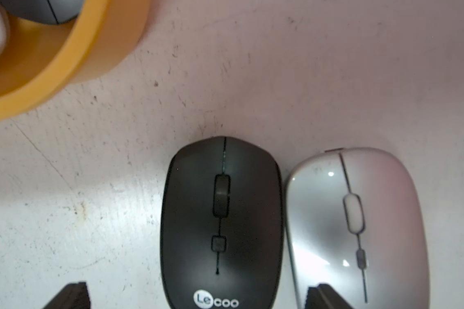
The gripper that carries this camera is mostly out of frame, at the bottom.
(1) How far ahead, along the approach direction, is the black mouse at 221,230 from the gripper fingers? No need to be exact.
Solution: 0.03 meters
